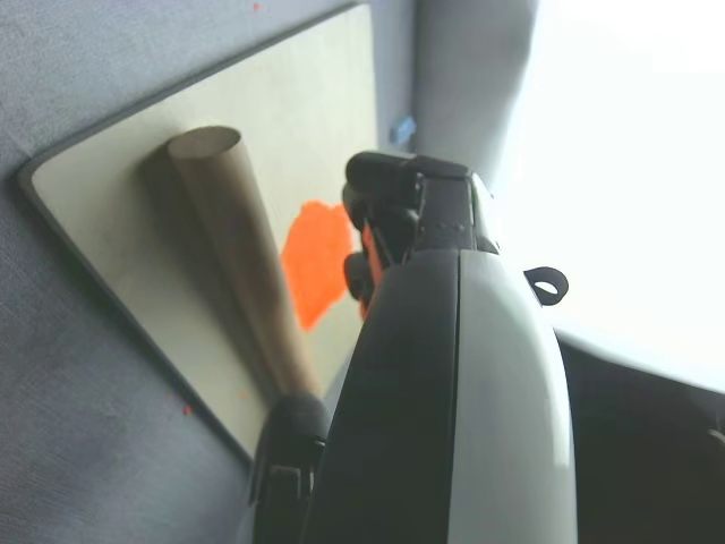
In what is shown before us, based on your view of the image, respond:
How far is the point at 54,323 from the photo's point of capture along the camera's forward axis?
0.119 meters

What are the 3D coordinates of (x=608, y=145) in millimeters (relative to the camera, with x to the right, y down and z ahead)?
(202, -132, 340)

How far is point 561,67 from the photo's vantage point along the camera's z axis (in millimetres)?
310

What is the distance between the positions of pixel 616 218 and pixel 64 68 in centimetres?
43.0

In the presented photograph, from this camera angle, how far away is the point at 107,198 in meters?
0.119

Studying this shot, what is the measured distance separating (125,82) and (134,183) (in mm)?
32

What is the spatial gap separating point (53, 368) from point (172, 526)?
131 mm

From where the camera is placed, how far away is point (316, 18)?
0.195 meters

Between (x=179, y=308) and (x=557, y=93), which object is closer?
(x=179, y=308)

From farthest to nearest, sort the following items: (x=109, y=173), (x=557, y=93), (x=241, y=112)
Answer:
(x=557, y=93) > (x=241, y=112) > (x=109, y=173)

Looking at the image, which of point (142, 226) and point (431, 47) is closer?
point (142, 226)

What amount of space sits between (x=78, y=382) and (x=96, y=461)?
4.0 centimetres

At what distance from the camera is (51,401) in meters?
0.125

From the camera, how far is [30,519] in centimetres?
12.8

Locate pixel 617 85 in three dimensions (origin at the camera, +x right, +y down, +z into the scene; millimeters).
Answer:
(191, -170, 307)

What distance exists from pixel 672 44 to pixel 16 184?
400mm

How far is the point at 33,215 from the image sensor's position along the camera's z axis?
10.6cm

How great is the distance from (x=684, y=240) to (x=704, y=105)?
0.134 meters

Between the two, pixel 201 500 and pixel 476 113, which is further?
pixel 476 113

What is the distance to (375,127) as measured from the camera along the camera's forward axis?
29.3 centimetres

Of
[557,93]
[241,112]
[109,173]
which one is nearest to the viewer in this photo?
[109,173]

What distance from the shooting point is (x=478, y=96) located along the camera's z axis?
34.2 centimetres

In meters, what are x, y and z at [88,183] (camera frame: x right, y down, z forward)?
(-0.091, -0.033, 0.113)
